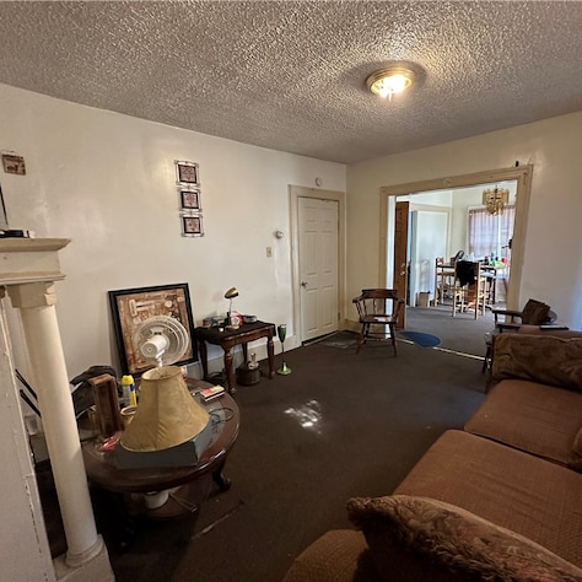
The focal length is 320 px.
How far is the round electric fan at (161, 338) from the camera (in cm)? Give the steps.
Edges: (133, 340), (190, 340)
Actual size: about 33.2 cm
Apparent size = 190 - 133 = 57 px
Distance = focal length * actual size / apparent size = 320 * 33.2 / 57 = 186.4 cm
